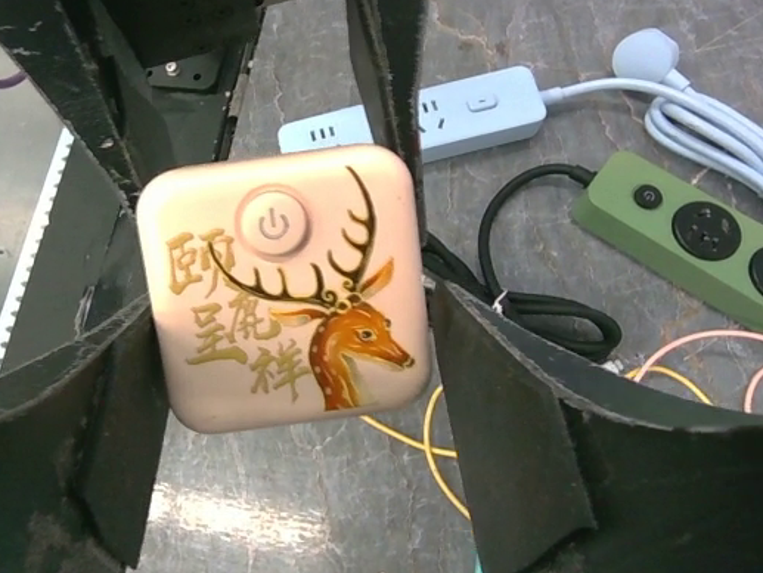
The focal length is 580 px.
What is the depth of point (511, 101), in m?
0.374
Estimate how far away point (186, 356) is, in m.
0.118
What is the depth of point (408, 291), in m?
0.117
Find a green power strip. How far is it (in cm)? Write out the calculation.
Position in the image: (663, 222)
Opposite edges: (675, 282), (720, 202)
Size in pixels = sqrt((720 - 675)**2 + (282 - 202)**2) = 92 px
Actual size ~ 5.2 cm
Depth = focal length * actual size / size in pixels = 580 * 5.2 / 92 = 32.8 cm
